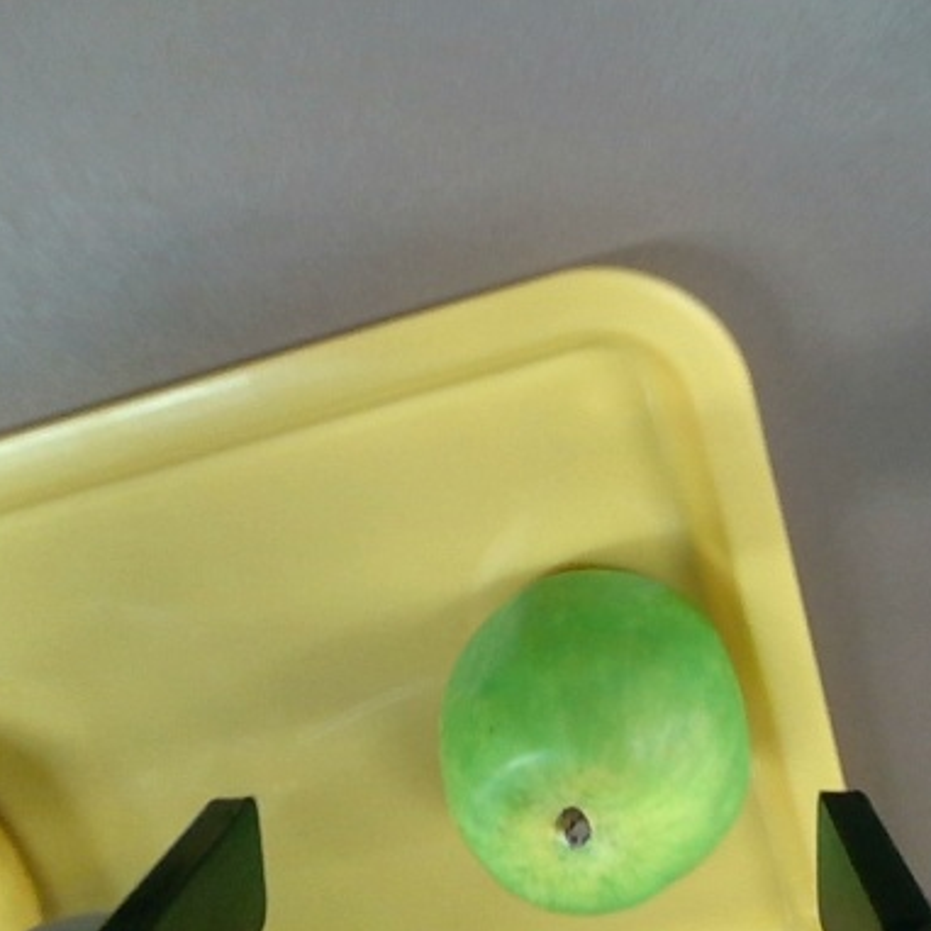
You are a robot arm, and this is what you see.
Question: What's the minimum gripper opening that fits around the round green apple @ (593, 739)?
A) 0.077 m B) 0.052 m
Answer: A)

